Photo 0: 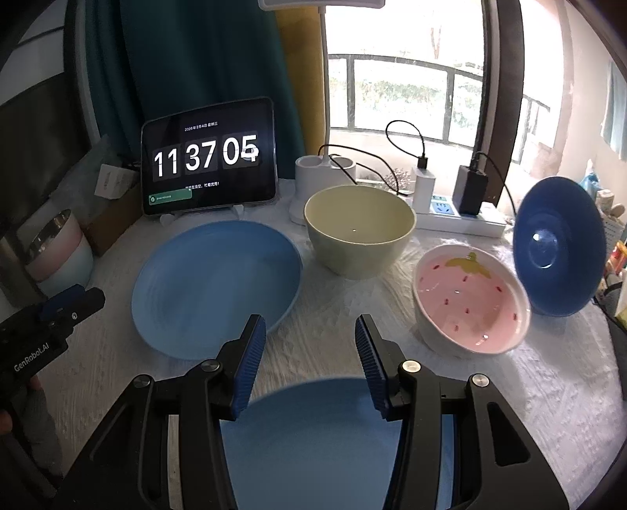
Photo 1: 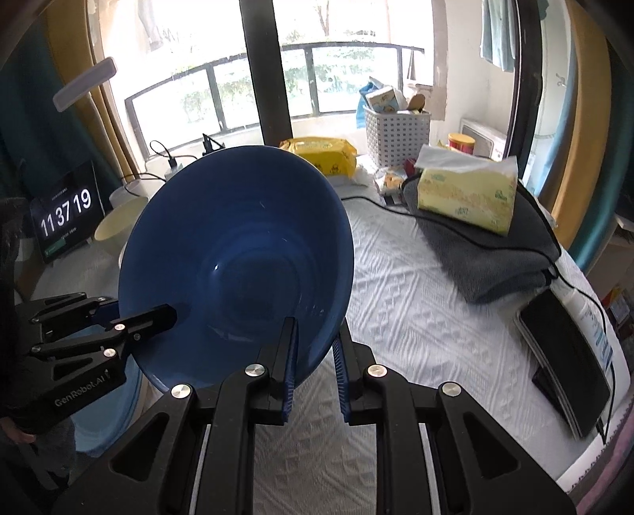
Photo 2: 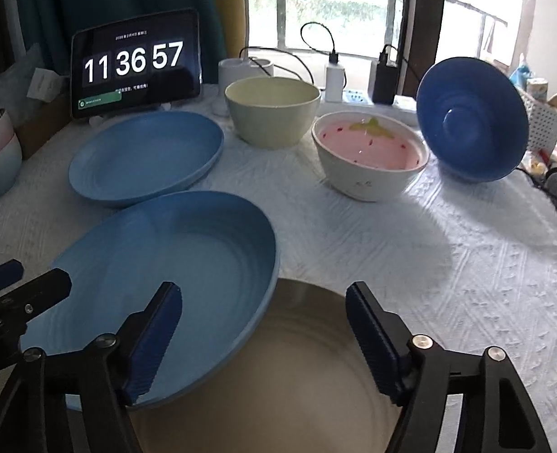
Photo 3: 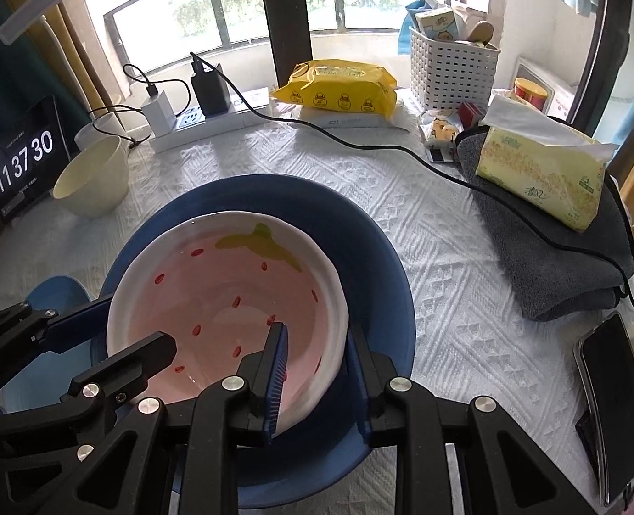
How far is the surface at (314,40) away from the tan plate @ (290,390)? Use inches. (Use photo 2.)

79.6 inches

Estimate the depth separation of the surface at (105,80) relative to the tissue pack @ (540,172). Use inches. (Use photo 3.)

40.4 inches

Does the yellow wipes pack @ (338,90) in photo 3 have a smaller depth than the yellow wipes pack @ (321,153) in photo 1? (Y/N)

Y

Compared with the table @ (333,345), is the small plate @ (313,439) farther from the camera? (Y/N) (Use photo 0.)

N

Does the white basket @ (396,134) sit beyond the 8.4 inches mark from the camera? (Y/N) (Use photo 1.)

Y

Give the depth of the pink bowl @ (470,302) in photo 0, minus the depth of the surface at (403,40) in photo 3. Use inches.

-3.7 inches

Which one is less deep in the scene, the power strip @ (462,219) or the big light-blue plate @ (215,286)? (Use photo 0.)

The big light-blue plate

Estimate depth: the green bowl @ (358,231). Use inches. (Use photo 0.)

11.7 inches

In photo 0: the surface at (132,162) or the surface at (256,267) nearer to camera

The surface at (256,267)

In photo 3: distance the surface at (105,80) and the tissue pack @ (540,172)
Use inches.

85.9 inches

